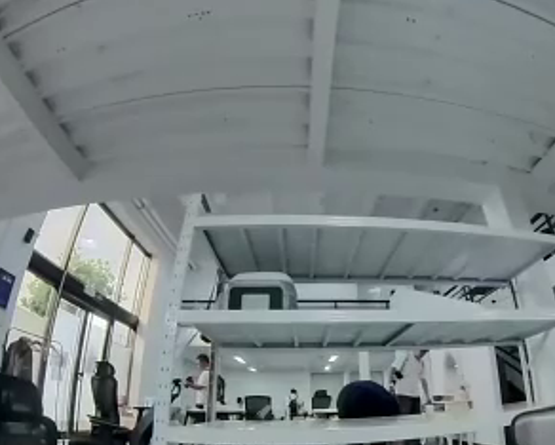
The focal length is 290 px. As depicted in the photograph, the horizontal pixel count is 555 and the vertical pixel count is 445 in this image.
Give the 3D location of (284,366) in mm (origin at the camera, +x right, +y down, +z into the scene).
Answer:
(82, 3201, 5914)

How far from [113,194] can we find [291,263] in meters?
1.589

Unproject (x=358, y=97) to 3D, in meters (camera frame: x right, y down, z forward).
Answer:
(0.477, -0.802, 1.800)

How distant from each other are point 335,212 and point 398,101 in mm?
3170

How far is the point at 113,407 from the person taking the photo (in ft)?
7.150

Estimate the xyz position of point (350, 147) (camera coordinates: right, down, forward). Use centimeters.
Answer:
(51.6, -56.3, 212.0)

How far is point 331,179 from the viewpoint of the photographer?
81.27 inches

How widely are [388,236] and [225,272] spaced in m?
0.920

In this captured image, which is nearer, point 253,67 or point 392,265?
point 392,265

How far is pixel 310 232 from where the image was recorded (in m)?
1.289

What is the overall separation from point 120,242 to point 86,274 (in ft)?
4.096

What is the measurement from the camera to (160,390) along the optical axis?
0.821 meters

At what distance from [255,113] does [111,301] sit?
4.877 m

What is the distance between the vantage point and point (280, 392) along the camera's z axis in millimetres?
5558

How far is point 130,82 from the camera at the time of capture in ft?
5.789

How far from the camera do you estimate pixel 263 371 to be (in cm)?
591.6

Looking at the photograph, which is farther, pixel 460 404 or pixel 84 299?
pixel 84 299

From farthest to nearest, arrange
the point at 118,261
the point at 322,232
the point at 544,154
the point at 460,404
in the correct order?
1. the point at 118,261
2. the point at 460,404
3. the point at 544,154
4. the point at 322,232

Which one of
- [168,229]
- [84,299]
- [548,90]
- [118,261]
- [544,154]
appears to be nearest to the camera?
[548,90]

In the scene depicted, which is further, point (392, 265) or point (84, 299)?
point (84, 299)

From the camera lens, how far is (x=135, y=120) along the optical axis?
2.000 meters

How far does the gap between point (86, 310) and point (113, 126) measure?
12.730 ft

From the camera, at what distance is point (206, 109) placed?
194.3 cm
